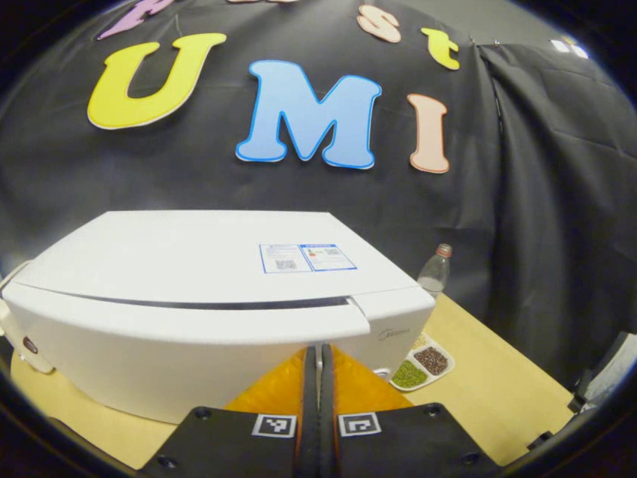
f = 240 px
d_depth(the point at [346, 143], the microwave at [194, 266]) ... 36.7 centimeters
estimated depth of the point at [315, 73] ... 47.4 centimeters
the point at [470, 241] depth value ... 76.0 centimeters
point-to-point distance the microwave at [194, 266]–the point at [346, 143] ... 50.7 centimeters
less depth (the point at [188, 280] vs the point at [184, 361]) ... the point at [184, 361]
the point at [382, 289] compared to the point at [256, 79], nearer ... the point at [382, 289]
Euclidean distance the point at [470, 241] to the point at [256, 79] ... 89.4 centimeters
